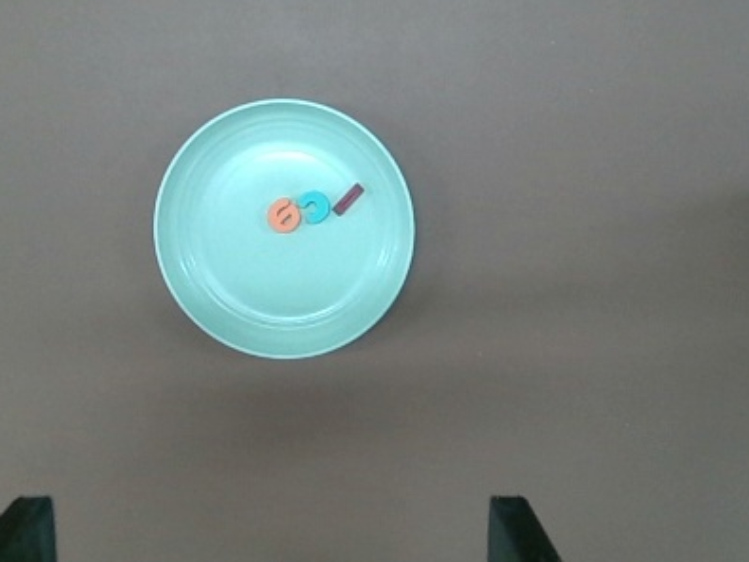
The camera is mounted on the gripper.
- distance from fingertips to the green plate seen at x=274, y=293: 0.416 metres.
